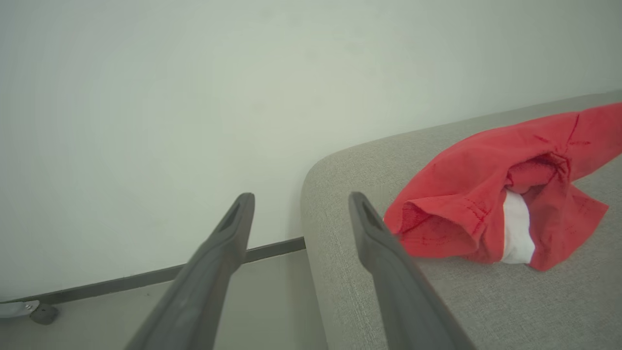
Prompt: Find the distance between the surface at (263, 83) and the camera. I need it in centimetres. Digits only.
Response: 44.6

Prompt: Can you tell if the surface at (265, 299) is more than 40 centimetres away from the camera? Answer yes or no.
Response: yes

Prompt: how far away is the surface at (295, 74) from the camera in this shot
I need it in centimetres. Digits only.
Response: 44.1

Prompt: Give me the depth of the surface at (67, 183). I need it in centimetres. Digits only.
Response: 52.2

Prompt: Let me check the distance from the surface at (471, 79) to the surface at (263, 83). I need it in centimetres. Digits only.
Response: 41.6

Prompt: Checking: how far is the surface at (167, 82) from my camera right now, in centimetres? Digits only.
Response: 42.9

